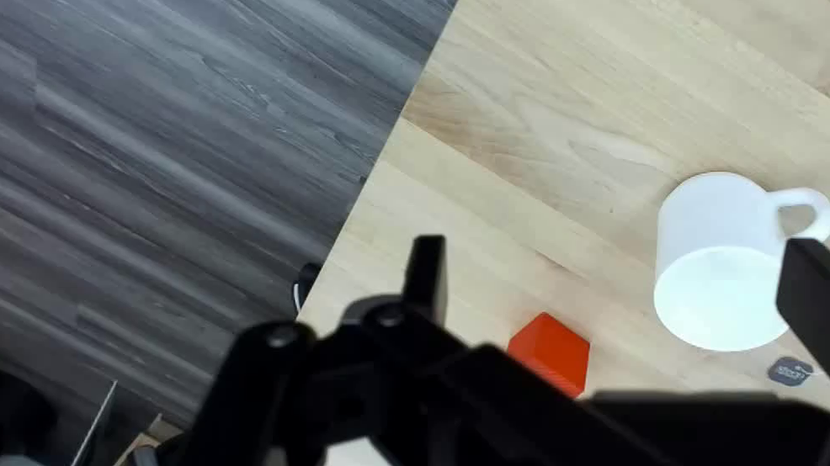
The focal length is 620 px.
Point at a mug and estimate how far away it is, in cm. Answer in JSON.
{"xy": [720, 240], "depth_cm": 33.7}
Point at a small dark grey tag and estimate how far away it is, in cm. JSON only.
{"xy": [788, 372], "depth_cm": 48.4}
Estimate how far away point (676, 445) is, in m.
0.086
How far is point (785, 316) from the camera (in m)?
0.158
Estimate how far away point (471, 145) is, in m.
0.441
